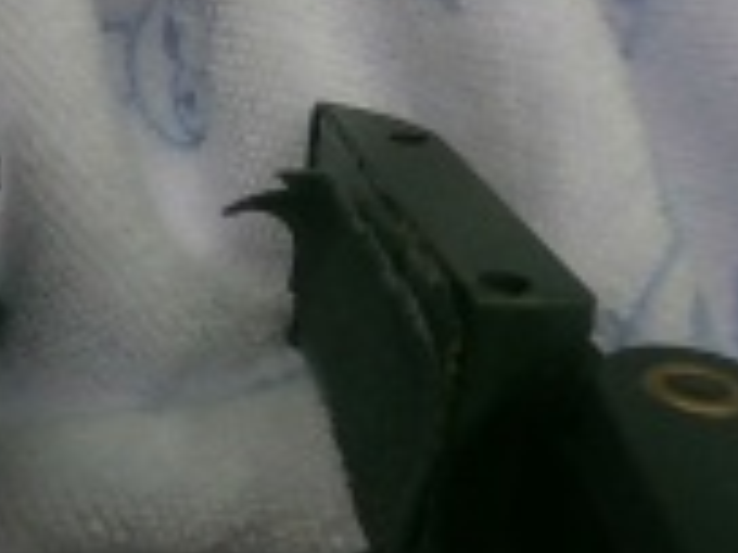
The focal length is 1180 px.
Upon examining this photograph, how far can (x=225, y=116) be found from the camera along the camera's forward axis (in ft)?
0.350

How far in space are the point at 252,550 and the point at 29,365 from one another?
2.4 cm

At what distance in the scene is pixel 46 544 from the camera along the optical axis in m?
0.090

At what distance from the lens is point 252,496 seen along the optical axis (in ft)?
0.307

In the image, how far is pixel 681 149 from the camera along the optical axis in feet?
0.387

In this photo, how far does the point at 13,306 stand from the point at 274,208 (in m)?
0.024

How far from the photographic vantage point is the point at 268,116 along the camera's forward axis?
0.106 meters

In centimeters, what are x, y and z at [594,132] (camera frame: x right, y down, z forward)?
(1.8, -1.2, 10.8)

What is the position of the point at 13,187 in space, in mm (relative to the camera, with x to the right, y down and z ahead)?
(-31, -8, 99)

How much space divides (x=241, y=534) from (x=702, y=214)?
0.052 metres

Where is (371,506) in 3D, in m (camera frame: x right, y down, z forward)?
(0.000, 0.017, 0.090)

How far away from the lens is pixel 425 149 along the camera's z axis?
0.100 m

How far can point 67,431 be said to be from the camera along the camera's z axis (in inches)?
3.70

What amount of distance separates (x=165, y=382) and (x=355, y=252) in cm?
2.0

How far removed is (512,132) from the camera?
0.354ft

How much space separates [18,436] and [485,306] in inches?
1.54

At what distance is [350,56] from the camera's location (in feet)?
0.355
